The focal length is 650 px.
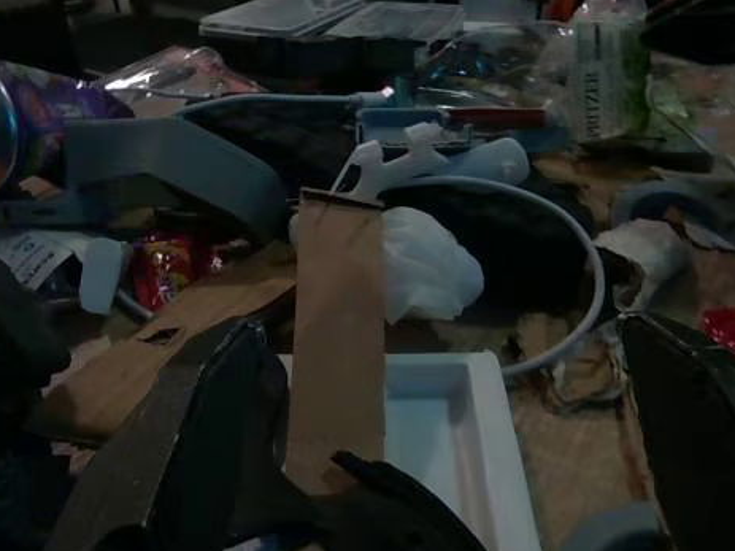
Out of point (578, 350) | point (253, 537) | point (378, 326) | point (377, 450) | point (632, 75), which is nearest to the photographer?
point (253, 537)

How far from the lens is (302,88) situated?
0.366 m

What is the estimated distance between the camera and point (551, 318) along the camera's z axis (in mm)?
251

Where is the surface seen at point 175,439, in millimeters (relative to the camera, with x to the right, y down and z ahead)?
(-22, 19, 77)

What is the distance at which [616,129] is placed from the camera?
14.50 inches

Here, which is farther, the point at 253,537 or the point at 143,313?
the point at 143,313

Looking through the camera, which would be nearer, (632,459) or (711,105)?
(632,459)

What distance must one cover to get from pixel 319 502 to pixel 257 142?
0.187m

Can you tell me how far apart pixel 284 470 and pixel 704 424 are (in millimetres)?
119

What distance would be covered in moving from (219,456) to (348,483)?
8.8cm

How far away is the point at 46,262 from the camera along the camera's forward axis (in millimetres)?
265

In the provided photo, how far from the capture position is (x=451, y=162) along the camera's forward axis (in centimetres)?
26.4

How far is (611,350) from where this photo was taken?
0.232 meters

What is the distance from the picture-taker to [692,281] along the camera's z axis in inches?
11.26

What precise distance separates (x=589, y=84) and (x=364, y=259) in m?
0.219

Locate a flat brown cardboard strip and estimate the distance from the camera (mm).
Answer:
[337,326], 206 mm

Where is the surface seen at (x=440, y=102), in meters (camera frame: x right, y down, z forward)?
(0.044, -0.104, 0.382)

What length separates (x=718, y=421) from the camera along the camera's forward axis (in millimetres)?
80
